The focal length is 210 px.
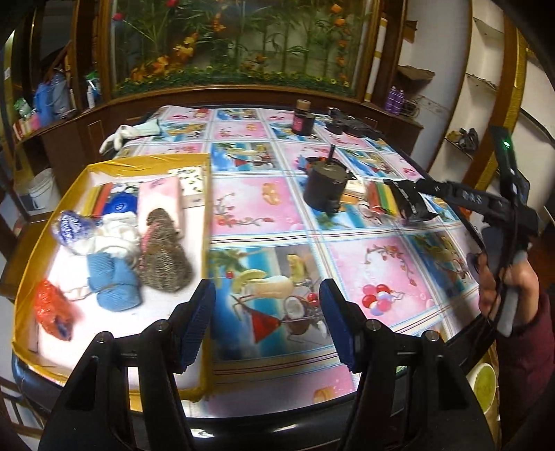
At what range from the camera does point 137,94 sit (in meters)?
1.004

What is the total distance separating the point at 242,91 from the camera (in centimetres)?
114.4

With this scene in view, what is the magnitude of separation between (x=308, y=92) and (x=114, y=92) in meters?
1.342

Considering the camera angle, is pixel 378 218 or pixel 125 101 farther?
pixel 125 101

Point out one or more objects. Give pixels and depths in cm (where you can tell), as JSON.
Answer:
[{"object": "red bag", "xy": [52, 308]}, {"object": "white glove", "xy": [130, 133], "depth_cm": 39.5}, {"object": "dark jar", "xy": [301, 119], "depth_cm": 48.5}, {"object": "pink pack", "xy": [161, 196], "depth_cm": 22.1}, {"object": "yellow-rimmed tray", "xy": [149, 161], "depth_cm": 29.8}, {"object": "green-topped stool", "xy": [483, 386]}]

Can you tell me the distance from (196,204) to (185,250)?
0.225ft

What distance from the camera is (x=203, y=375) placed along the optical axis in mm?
114

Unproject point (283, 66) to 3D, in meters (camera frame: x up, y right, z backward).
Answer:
(1.085, 0.115, -1.139)

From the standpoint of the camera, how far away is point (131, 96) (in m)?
0.996

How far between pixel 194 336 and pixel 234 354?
103 millimetres

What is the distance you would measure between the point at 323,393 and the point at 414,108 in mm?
1974

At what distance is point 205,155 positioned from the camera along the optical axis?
31.3cm

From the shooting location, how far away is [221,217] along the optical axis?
27.7 centimetres

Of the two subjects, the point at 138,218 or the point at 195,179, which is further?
the point at 195,179

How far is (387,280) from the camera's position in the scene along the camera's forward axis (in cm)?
22.9

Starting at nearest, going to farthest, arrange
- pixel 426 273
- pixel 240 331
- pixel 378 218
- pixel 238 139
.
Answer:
pixel 240 331
pixel 426 273
pixel 378 218
pixel 238 139

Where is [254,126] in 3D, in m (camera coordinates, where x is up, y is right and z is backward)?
(0.270, -0.034, -0.526)

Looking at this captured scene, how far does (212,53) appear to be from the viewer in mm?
988
